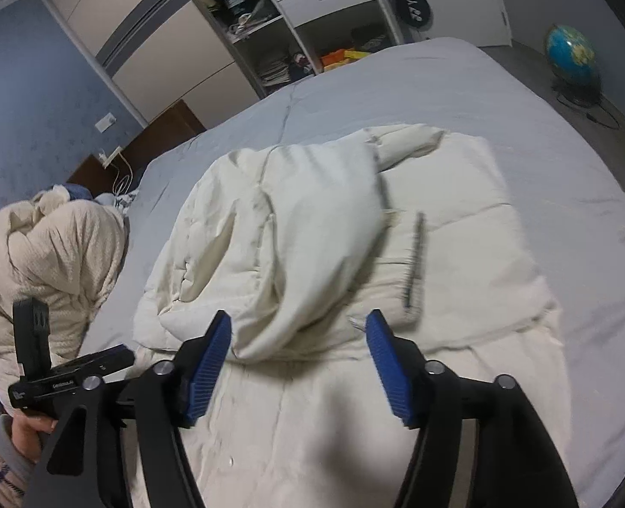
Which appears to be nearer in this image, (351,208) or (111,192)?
(351,208)

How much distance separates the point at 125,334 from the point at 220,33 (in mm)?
1557

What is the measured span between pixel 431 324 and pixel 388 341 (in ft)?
0.387

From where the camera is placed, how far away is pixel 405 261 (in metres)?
0.188

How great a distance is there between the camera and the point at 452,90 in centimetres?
42.3

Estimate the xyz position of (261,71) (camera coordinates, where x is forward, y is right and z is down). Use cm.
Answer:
(148.5, -34.0, -126.2)

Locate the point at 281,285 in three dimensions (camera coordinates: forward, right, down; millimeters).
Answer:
(198, -23, 24)

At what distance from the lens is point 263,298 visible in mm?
193

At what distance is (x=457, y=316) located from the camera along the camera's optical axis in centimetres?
18.0

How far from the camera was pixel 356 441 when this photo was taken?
16.7 cm

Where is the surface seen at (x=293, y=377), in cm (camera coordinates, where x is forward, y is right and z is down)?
(23.5, -1.7, 12.0)

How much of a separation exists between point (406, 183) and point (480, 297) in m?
0.153

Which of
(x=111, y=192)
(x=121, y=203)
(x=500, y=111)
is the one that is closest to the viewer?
(x=500, y=111)

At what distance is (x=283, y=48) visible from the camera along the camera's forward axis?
143.0cm

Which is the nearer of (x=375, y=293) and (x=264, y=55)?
(x=375, y=293)

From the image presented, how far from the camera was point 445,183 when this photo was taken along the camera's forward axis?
0.814 feet

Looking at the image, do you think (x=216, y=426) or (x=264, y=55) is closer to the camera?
(x=216, y=426)

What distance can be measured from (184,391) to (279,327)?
4.82 inches

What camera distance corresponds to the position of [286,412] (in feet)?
0.696

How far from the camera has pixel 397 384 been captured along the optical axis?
78mm

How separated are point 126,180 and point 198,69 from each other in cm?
80.6

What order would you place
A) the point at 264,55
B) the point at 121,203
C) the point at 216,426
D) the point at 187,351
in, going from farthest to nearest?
the point at 264,55 > the point at 121,203 > the point at 216,426 > the point at 187,351

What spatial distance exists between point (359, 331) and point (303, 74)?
180.4cm
